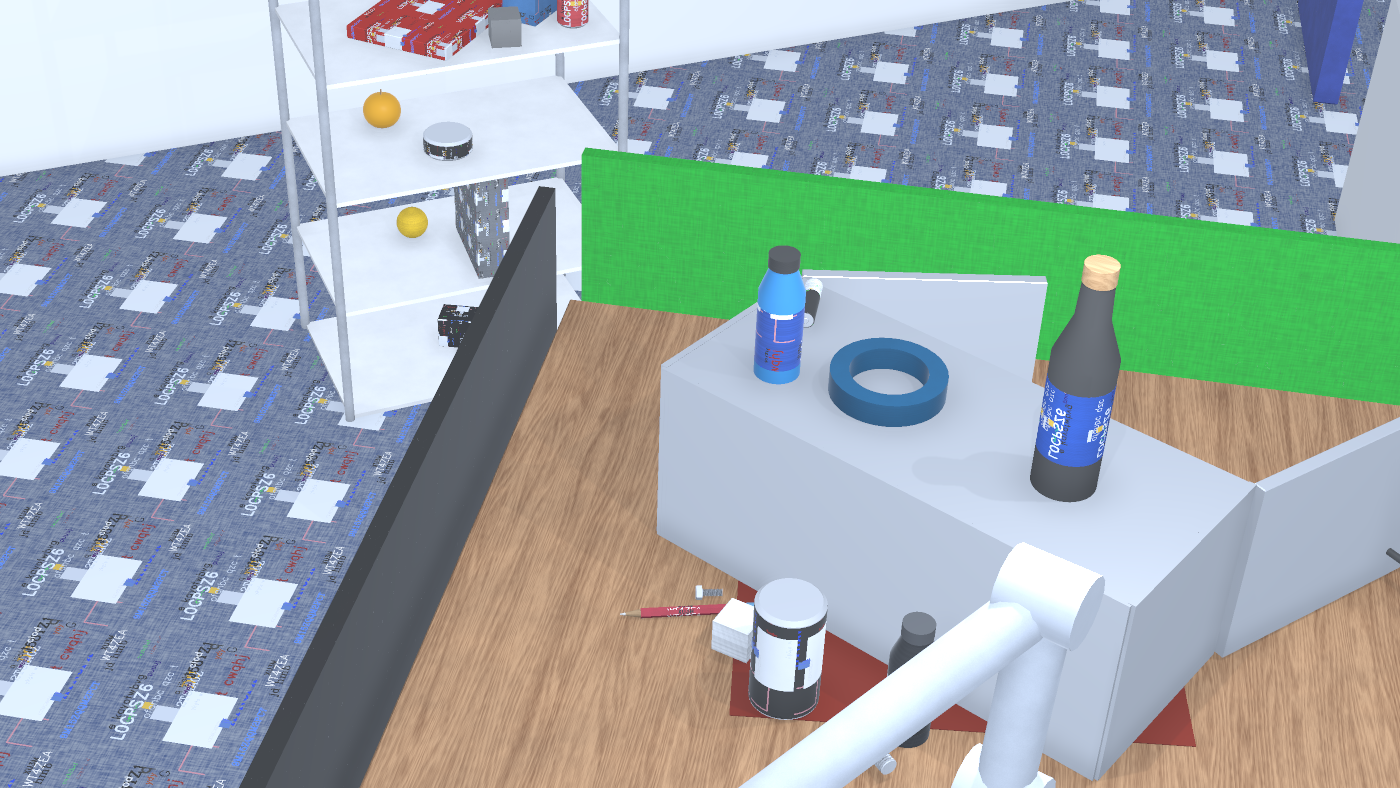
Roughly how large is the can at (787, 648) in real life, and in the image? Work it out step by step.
True span ≈ 13.3 cm
Opposite edges: (782, 719), (792, 578)
Span in the image = sqrt((792 - 782)^2 + (719 - 578)^2) = 141 px
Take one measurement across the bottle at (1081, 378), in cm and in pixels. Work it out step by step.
True span ≈ 5.9 cm
Opposite edges: (1047, 372), (1116, 384)
Span in the image = sqrt((1116 - 1047)^2 + (384 - 372)^2) = 70 px
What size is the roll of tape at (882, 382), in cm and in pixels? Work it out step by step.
True span ≈ 11.3 cm
Opposite edges: (828, 382), (947, 382)
Span in the image = 947 - 828 = 119 px
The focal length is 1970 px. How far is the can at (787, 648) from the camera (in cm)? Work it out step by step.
Depth = focal length * true span / span in the image = 1970 * 13.3 / 141 = 185.8 cm
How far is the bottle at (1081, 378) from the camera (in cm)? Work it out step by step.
Depth = focal length * true span / span in the image = 1970 * 5.9 / 70 = 166.0 cm
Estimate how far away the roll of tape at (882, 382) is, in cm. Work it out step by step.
Depth = focal length * true span / span in the image = 1970 * 11.3 / 119 = 187.1 cm
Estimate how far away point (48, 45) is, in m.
4.04
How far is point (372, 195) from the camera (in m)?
3.28
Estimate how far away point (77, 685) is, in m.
2.95
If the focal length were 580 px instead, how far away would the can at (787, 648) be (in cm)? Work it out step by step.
Depth = focal length * true span / span in the image = 580 * 13.3 / 141 = 54.7 cm
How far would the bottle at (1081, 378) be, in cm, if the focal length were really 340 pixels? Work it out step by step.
Depth = focal length * true span / span in the image = 340 * 5.9 / 70 = 28.7 cm
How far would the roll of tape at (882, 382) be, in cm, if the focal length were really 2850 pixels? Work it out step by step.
Depth = focal length * true span / span in the image = 2850 * 11.3 / 119 = 270.6 cm
